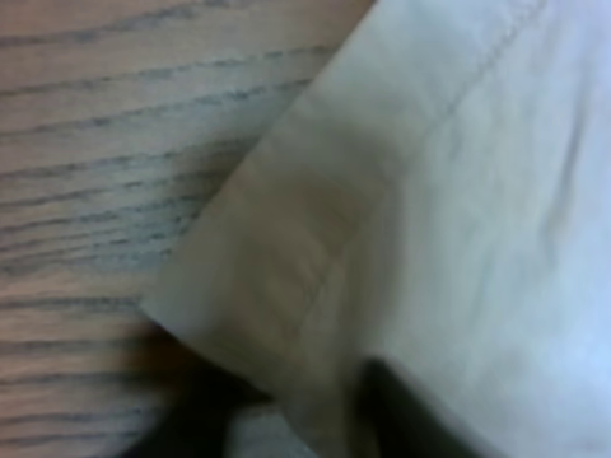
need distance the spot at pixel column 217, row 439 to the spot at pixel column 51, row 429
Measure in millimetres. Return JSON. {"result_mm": 50}
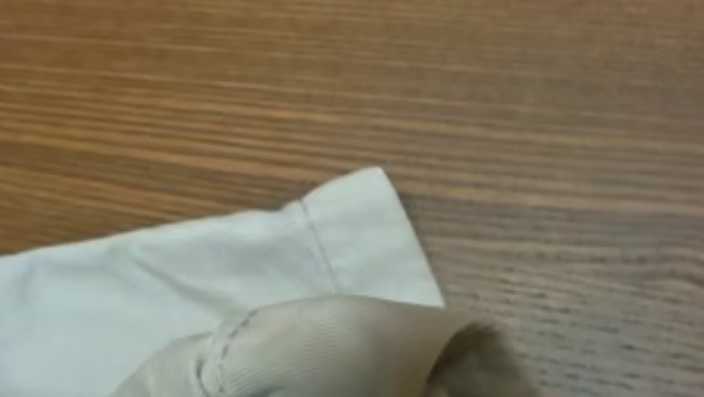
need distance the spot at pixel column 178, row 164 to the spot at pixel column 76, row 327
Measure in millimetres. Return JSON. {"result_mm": 65}
